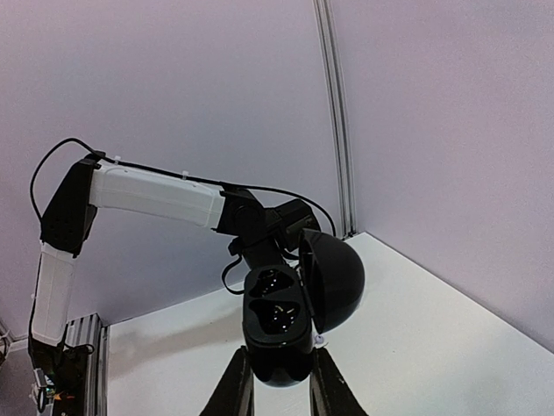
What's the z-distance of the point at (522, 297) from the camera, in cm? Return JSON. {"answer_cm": 37.9}
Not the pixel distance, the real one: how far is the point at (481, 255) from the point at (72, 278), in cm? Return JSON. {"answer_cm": 68.0}
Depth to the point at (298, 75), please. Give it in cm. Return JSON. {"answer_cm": 66.0}
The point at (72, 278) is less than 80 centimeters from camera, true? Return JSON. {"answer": true}
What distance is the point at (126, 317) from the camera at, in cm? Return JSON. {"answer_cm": 67.3}
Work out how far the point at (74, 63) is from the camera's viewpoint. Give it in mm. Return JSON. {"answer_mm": 455}
